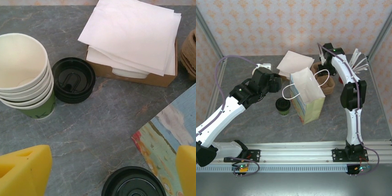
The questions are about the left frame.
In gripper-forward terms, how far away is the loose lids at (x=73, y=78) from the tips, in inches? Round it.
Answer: Around 11 in.
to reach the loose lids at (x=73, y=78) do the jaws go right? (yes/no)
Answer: No.
